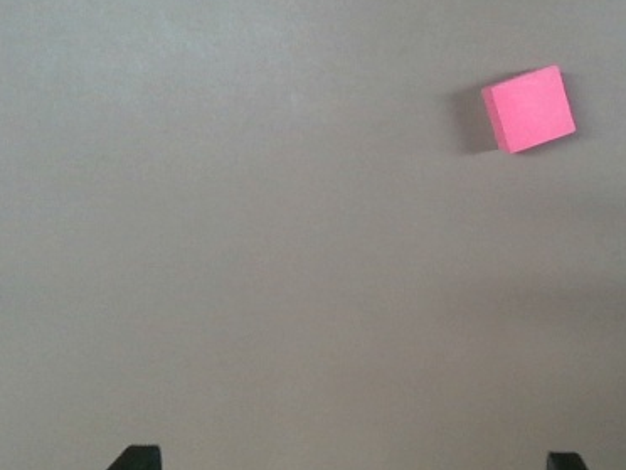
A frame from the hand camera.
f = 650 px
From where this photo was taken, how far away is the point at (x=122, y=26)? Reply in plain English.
The distance from the camera to the point at (x=122, y=26) is 628mm.
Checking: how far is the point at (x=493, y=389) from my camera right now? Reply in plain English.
The point at (x=493, y=389) sits 652mm from the camera.
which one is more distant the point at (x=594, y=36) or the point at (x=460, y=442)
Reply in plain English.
In this photo, of the point at (x=594, y=36) and the point at (x=460, y=442), the more distant one is the point at (x=460, y=442).
